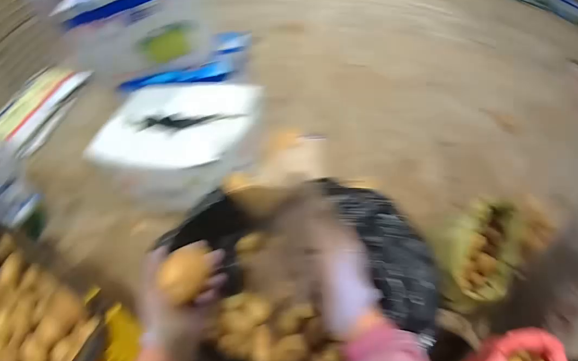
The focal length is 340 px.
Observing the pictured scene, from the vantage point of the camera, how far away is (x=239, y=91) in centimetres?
100.5

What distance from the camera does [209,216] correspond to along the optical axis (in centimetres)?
103.5

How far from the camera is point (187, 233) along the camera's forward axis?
1.026m

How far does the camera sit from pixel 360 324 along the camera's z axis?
1.055 feet

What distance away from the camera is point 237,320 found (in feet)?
2.676

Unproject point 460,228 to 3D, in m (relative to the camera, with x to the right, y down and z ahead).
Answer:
(0.468, 0.115, 0.821)

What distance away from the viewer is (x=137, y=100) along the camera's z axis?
3.353 feet

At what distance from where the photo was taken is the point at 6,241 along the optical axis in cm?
66.1

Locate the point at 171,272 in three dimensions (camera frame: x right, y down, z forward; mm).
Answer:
(-138, 106, 365)

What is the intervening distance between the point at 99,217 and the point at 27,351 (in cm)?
71.9

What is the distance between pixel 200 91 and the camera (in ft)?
3.317

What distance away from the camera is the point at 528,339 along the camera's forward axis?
45.6 centimetres

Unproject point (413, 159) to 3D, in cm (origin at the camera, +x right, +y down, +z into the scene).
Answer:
(51.2, -9.7, 132.2)

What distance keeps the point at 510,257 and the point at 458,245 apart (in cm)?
16.4
